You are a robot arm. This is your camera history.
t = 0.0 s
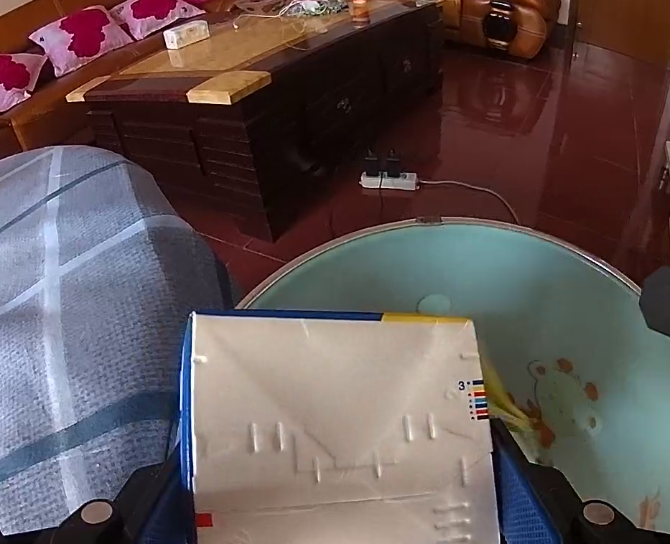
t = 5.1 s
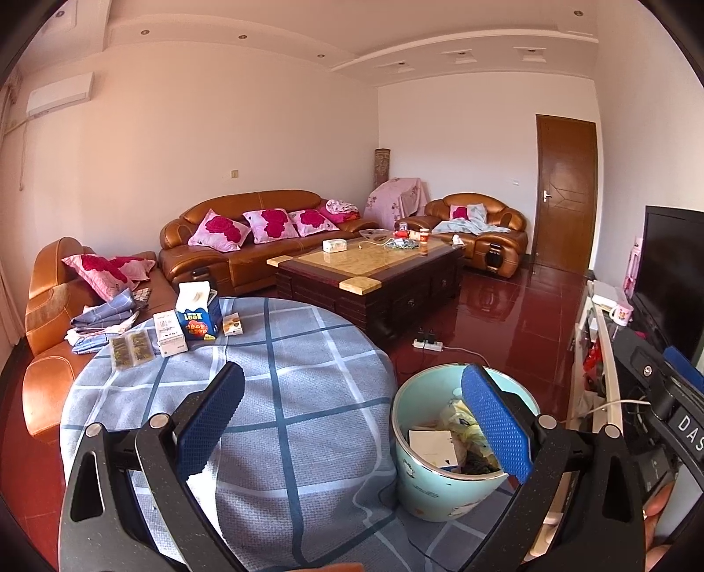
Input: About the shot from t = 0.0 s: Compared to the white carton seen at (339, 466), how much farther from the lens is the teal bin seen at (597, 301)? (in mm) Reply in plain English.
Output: The gap is 105 millimeters.
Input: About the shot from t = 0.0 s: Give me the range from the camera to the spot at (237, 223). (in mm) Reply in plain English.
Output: Somewhere near 1205 millimeters.
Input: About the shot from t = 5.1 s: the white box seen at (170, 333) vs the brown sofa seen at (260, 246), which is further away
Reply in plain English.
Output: I think the brown sofa.
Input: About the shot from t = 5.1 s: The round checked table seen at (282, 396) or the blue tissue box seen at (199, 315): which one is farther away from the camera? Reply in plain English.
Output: That's the blue tissue box.
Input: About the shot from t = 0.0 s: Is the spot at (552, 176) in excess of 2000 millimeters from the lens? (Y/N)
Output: N
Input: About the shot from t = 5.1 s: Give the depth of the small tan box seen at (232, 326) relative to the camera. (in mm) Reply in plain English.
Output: It's roughly 490 millimeters from the lens.
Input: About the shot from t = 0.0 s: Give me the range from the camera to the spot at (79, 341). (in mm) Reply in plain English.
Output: It's about 164 millimeters away.
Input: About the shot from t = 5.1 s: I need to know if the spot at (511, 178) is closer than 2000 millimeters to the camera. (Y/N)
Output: N
